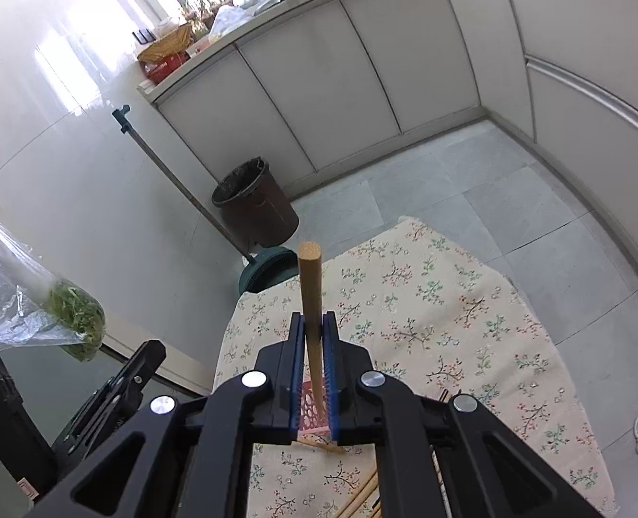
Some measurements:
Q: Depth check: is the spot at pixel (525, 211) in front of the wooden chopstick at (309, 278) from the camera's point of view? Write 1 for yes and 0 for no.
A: 0
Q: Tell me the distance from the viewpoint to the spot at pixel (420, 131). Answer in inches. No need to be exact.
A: Approximately 45 in.
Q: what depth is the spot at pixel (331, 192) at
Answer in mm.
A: 1262 mm, roughly.
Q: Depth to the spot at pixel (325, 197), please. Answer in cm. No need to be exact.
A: Estimated at 126 cm.
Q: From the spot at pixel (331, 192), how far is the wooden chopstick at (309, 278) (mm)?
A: Straight line: 1202 mm.
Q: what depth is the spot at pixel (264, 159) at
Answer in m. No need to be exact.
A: I'd estimate 1.17 m.
